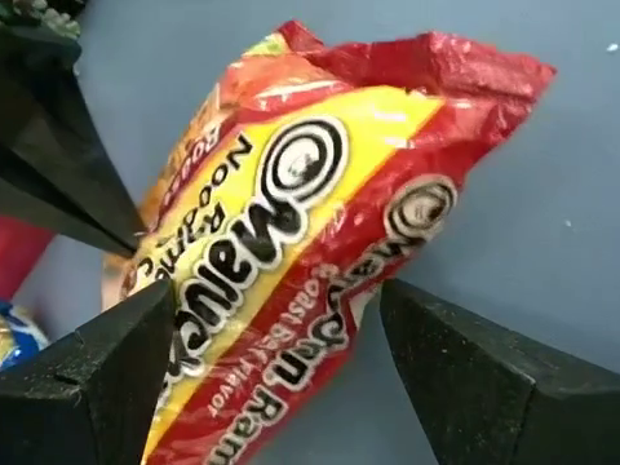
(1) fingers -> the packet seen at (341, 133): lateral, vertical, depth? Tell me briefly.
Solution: About 0.4 inches to the right, 1.7 inches up and 0.2 inches back.
